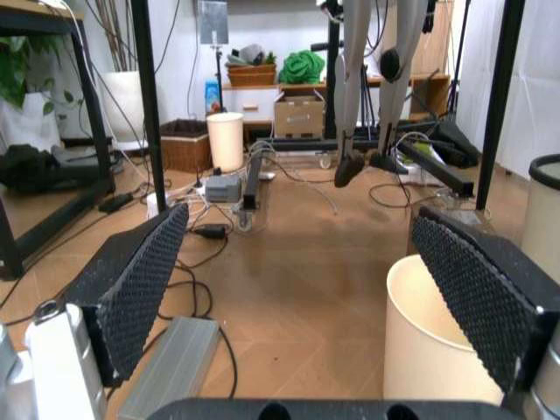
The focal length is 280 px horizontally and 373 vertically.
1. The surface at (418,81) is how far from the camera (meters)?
~2.187 meters
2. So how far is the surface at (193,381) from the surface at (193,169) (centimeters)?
~144.9 centimeters
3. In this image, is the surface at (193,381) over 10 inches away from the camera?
yes
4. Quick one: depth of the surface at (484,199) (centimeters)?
~107.1 centimeters
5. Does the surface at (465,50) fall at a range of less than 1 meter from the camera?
no
